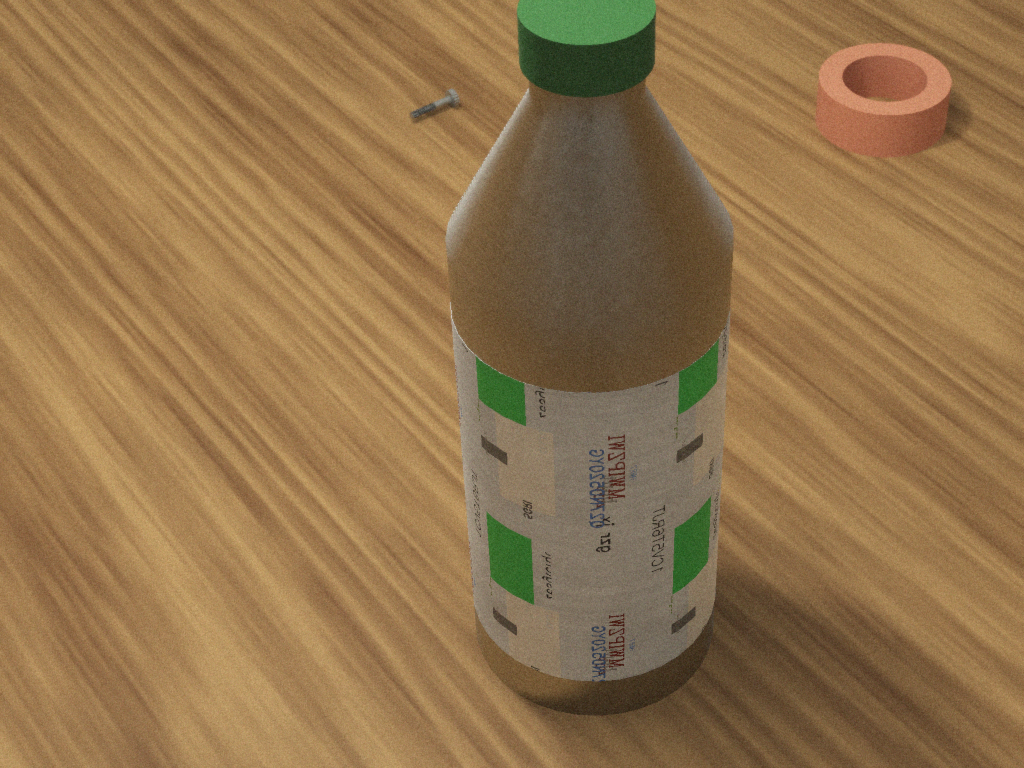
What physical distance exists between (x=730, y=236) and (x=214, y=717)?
0.201 metres

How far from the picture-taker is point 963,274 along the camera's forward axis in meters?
0.646

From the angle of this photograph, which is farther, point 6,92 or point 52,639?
point 6,92

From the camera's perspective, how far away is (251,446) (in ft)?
1.952

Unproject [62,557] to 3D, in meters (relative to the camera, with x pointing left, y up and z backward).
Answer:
(0.136, -0.053, -0.562)

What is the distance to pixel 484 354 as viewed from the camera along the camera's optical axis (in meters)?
0.437

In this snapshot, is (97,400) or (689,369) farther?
(97,400)

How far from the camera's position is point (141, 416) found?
0.608 metres

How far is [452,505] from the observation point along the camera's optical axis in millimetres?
572

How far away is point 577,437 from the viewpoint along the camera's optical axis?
440mm

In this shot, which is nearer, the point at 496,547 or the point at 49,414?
the point at 496,547

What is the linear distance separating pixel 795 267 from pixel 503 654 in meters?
0.209

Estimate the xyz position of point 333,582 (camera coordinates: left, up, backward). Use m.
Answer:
(0.053, -0.059, -0.550)

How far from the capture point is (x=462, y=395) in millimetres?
460

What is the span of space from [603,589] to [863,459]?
0.139 m

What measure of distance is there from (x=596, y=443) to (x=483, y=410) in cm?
3.0

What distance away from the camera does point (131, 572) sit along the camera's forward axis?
557mm
